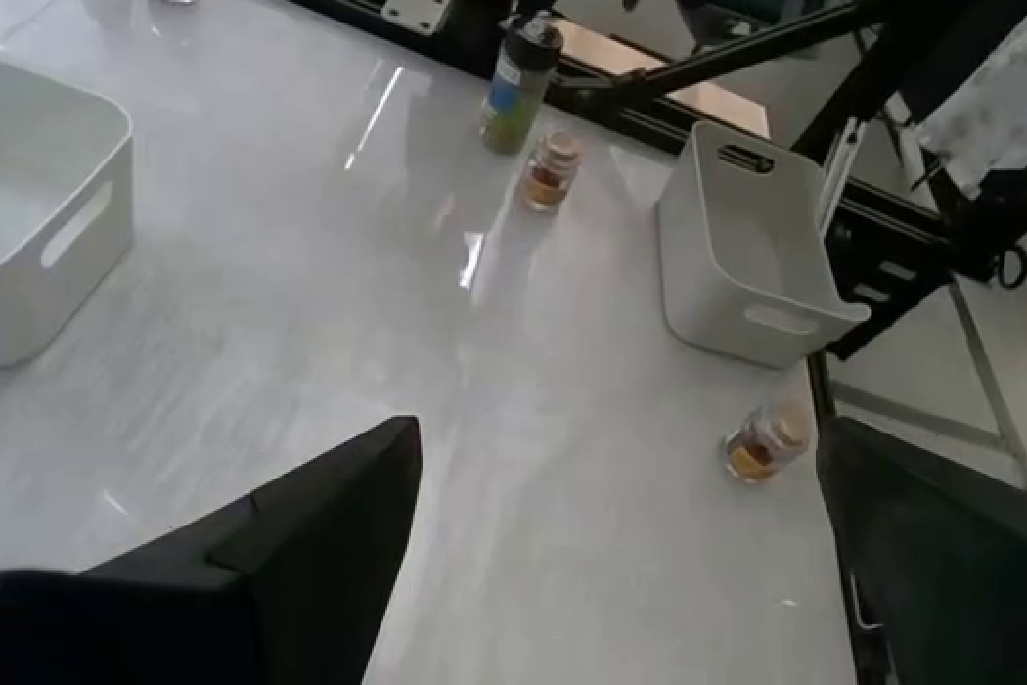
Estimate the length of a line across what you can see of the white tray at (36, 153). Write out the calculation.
Actual size ~ 14.5 cm
Opposite edges: (35, 75), (35, 355)
Size in the image = 355 - 75 = 280 px
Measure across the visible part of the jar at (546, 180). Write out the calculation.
Actual size ~ 6.5 cm
Opposite edges: (537, 210), (563, 132)
Size in the image = sqrt((563 - 537)**2 + (210 - 132)**2) = 82 px
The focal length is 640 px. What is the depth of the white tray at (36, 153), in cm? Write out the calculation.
Depth = focal length * actual size / size in the image = 640 * 14.5 / 280 = 33.1 cm
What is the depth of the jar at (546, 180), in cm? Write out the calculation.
Depth = focal length * actual size / size in the image = 640 * 6.5 / 82 = 50.7 cm
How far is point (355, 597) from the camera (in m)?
0.079
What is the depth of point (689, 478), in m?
0.424
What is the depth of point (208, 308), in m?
0.371
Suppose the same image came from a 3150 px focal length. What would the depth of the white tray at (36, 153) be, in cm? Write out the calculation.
Depth = focal length * actual size / size in the image = 3150 * 14.5 / 280 = 163.1 cm
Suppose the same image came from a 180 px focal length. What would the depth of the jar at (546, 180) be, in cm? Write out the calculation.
Depth = focal length * actual size / size in the image = 180 * 6.5 / 82 = 14.3 cm
